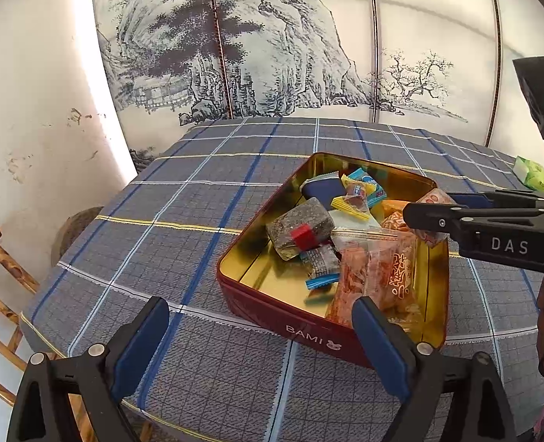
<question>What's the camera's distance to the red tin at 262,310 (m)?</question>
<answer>0.161</answer>
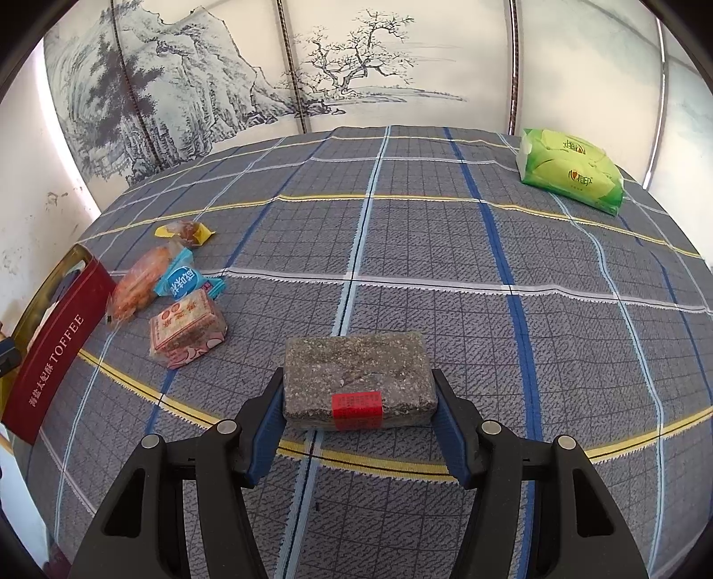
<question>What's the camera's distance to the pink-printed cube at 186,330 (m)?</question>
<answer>0.135</answer>
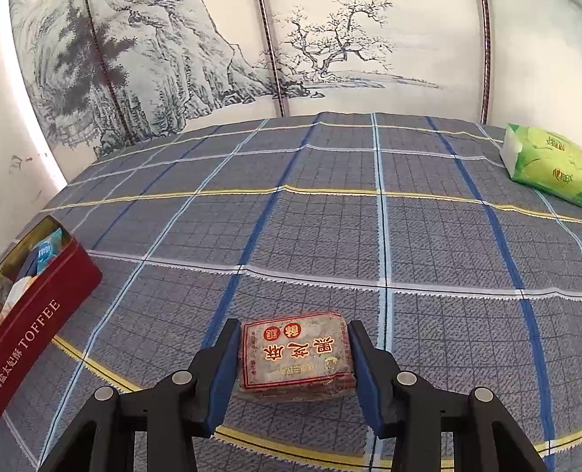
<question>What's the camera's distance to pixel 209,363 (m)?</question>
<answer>0.082</answer>
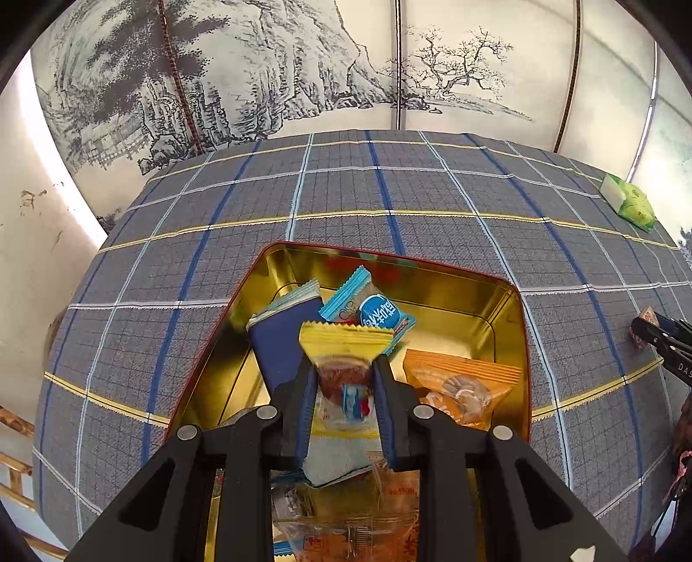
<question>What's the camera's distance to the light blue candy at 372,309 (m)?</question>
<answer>0.152</answer>
